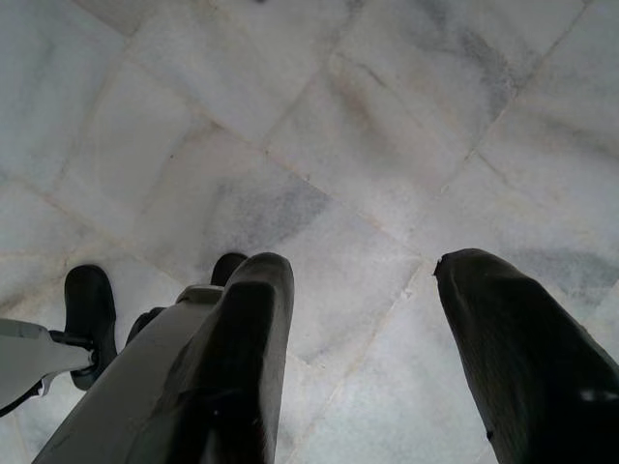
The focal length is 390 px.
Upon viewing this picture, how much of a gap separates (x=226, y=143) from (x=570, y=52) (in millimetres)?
578

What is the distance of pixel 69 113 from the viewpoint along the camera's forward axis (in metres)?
0.62

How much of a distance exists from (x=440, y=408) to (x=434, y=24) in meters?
0.63

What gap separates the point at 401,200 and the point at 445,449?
0.42m

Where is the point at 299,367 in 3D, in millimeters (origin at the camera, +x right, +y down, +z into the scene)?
(-17, 229, 644)

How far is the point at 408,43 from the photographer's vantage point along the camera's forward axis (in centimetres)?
63.1

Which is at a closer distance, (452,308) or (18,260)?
(452,308)

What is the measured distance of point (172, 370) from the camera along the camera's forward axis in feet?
0.20

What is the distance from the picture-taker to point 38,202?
63.1 cm

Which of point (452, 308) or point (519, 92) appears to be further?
point (519, 92)

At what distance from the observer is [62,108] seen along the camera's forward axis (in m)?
0.62

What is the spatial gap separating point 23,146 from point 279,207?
0.42 m

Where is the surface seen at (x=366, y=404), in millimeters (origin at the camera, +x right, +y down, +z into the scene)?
(94, 291, 646)

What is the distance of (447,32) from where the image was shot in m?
0.63

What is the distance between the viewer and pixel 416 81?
634 millimetres

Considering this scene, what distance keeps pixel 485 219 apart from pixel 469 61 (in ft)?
0.85

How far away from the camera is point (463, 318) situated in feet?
0.28

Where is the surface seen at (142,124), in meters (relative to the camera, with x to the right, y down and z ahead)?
(-0.268, -0.168, 0.627)

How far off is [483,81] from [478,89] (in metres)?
0.01

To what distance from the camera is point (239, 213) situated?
2.090ft
